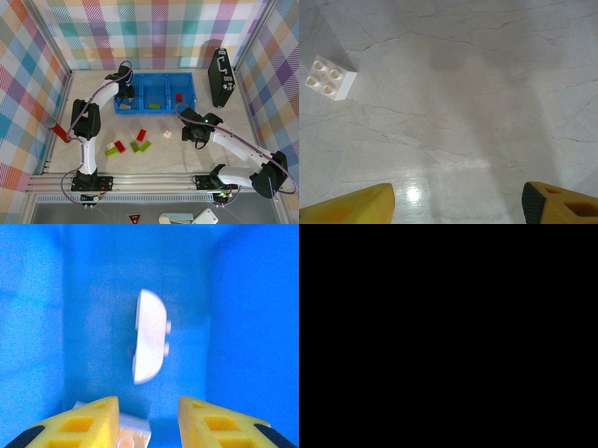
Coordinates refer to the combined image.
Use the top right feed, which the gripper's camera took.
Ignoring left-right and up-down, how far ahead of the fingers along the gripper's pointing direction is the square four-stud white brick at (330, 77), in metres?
0.111 m
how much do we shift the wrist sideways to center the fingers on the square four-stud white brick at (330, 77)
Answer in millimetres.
Left: 119 mm
